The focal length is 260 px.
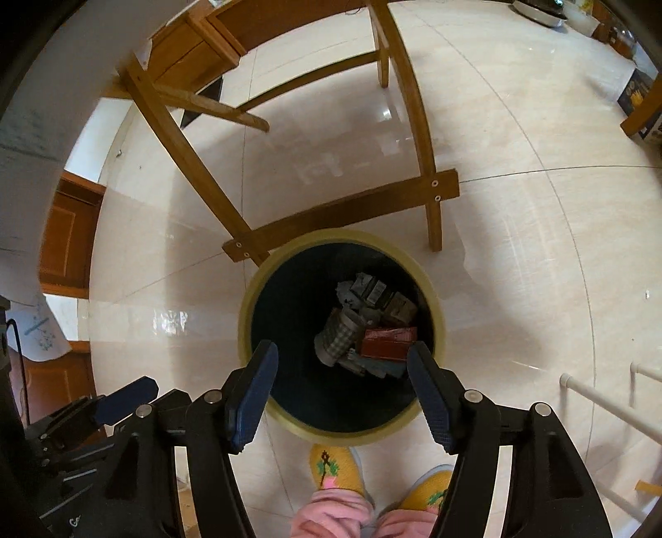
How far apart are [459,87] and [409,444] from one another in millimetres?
882

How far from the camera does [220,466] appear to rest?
0.045 meters

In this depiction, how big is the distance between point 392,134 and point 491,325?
0.487 meters

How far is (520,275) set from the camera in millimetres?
417

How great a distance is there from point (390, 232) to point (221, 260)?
44.9 cm

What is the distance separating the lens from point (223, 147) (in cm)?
70.7

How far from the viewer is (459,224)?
46.4 cm

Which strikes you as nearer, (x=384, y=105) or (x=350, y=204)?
(x=350, y=204)

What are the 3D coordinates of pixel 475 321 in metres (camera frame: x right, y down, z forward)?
(0.255, 0.073, 0.440)

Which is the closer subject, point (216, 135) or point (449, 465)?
point (449, 465)

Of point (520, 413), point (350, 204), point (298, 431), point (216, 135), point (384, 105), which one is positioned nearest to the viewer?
point (520, 413)

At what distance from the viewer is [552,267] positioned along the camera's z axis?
39.2cm

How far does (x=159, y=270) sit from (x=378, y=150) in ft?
2.636

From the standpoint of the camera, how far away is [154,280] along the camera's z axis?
2.407 ft

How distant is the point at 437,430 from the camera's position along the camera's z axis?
0.240 ft

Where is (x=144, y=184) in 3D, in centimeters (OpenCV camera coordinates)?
(-94.2, -46.8, 86.8)

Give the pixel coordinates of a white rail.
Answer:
(600, 397)

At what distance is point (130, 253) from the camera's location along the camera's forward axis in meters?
0.824
